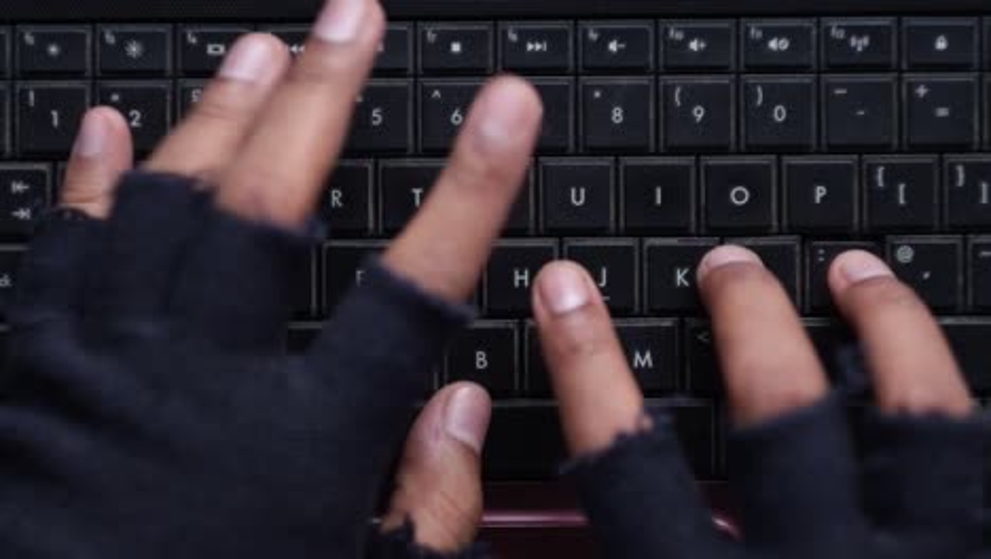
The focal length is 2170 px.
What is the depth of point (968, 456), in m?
0.474
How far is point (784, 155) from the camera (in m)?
0.502
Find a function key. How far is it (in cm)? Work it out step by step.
Pixel: (456, 47)
Endpoints: (420, 47), (490, 47)
Apparent span = 490 - 420 = 70 px
Actual span ≈ 1.6 cm
Depth = focal length · actual span / apparent span = 2170 · 1.6 / 70 = 49.6 cm
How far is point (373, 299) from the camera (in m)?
0.468
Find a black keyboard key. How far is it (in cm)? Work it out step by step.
Pixel: (740, 195)
Endpoints: (731, 159), (750, 231)
Apparent span = √((750 - 731)² + (231 - 159)²) = 74 px
Actual span ≈ 1.7 cm
Depth = focal length · actual span / apparent span = 2170 · 1.7 / 74 = 49.9 cm
